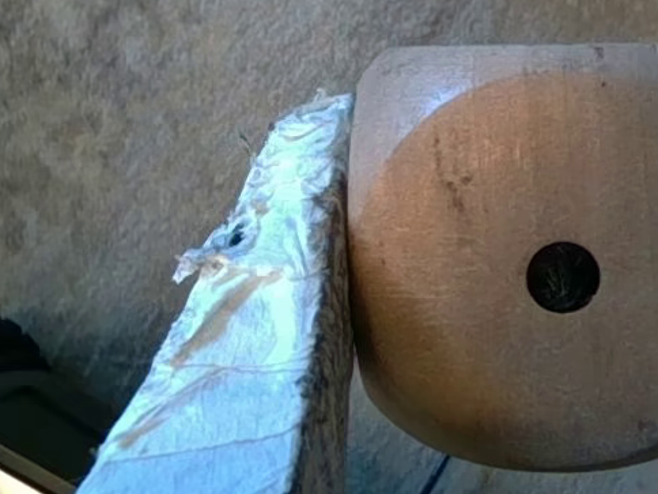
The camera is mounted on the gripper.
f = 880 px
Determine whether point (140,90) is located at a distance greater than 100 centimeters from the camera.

No.

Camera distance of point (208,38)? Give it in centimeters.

About 56.9 centimeters.

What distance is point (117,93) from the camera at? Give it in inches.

About 23.0 inches.

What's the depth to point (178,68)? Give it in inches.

About 22.6 inches.

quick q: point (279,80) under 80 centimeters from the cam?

Yes.

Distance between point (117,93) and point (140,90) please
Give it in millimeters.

About 15 millimeters.

